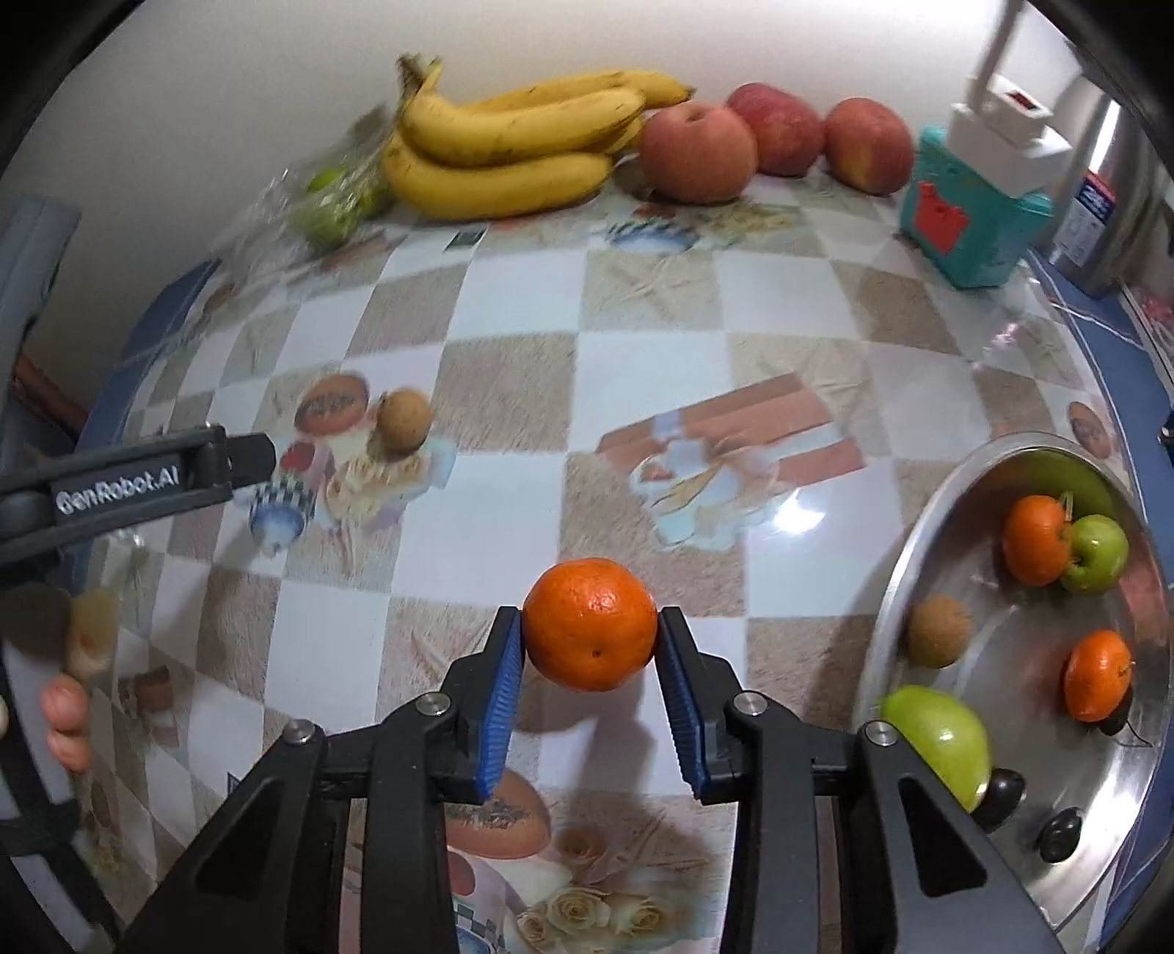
- What is the camera-frame offset (left/right, up/down, forward/back) of the steel bowl located at (954, 507) relative to the tangerine located at (589, 622)?
- 12.2 centimeters right, 2.7 centimeters up, 0.7 centimeters forward
- Is the tangerine wider than what fits between fingers that open to 1 centimeter?
- yes
